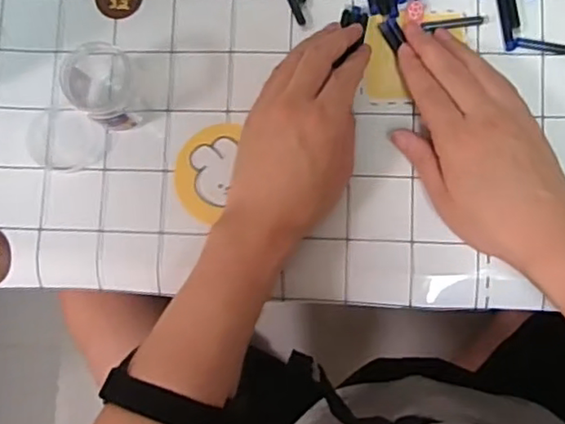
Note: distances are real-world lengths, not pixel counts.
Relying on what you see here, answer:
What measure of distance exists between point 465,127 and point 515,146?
35 mm

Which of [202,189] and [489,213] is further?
[202,189]

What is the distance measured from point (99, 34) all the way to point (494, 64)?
12.37 inches

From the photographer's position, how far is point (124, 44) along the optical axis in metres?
0.501

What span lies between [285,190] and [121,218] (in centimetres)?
14.6

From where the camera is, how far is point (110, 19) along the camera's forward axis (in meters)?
0.511

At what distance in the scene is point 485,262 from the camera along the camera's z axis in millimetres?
460

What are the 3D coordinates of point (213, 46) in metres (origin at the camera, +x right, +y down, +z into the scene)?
(-0.055, -0.132, 0.500)

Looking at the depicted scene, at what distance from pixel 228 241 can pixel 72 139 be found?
0.163 metres

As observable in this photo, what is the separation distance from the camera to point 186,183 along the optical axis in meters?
0.487

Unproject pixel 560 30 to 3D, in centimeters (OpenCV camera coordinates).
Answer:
(21.5, -14.0, 47.8)

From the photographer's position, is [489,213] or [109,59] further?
[109,59]

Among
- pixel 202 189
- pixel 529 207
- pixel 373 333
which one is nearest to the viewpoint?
pixel 529 207

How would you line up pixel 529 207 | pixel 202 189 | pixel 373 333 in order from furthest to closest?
pixel 373 333 → pixel 202 189 → pixel 529 207

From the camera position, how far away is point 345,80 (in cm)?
44.8

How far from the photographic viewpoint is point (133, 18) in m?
0.511

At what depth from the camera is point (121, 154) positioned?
0.493 m

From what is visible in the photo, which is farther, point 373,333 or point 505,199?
point 373,333

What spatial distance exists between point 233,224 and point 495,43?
0.246m

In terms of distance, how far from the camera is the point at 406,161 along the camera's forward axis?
1.550 ft

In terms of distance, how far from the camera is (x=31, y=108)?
501 millimetres

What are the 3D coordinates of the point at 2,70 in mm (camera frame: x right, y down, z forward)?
(-227, -114, 507)

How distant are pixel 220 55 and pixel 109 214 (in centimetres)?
15.4
